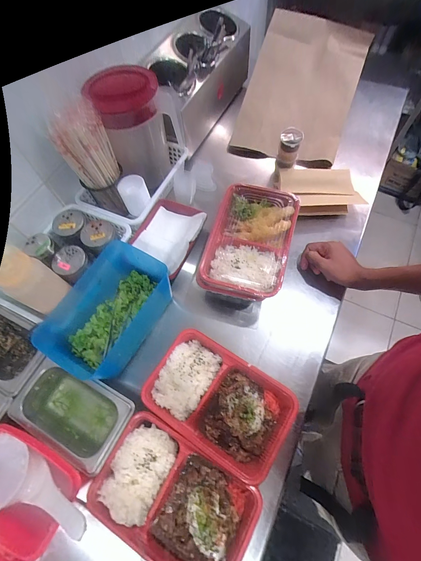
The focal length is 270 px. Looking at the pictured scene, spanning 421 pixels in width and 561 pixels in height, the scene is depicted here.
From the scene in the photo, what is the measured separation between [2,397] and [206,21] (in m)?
0.88

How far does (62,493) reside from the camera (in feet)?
1.14

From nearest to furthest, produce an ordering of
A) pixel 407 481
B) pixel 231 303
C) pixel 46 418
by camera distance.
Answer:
pixel 407 481
pixel 46 418
pixel 231 303

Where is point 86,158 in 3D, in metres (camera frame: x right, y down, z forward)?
(-0.220, -0.216, 0.483)

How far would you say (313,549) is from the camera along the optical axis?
37.07 inches

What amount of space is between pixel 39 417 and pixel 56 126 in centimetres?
46.6

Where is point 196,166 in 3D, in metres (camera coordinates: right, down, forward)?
(-0.031, -0.260, 0.620)

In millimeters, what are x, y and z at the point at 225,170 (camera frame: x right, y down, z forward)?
(41, -301, 746)

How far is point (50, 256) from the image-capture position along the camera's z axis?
0.52m

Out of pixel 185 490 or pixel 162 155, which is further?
pixel 162 155

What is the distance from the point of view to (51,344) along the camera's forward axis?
444mm

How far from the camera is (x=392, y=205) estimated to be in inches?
57.50

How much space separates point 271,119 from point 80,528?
39.15 inches

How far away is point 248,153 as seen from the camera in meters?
0.71

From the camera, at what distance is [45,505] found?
350 millimetres

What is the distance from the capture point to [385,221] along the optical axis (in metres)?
1.47

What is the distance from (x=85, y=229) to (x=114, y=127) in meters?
0.20

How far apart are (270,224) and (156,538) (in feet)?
1.66

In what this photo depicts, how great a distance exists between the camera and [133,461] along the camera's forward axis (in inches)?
15.44

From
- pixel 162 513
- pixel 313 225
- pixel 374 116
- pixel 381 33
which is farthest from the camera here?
pixel 381 33

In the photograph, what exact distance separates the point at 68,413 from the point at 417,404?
470 millimetres

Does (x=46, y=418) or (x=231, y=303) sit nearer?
(x=46, y=418)

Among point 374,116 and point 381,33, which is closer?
point 374,116
